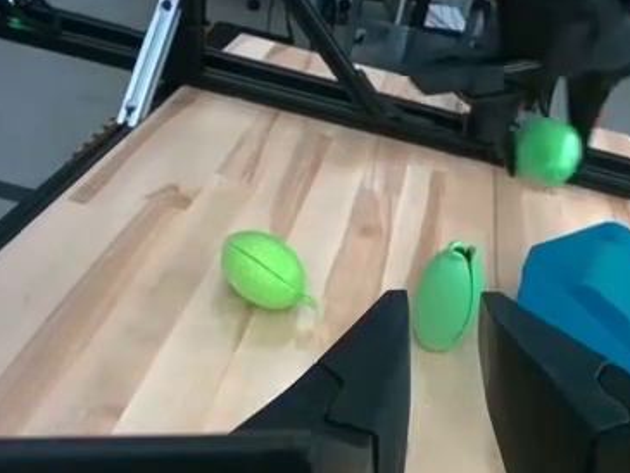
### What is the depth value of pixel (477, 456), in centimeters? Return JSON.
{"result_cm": 35.1}

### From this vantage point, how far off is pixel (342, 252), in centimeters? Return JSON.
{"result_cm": 48.7}

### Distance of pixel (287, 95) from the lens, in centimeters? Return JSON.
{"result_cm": 66.5}

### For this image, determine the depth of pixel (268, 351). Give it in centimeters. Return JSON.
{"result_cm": 39.9}

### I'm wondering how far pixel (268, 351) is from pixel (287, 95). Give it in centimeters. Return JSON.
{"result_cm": 36.0}

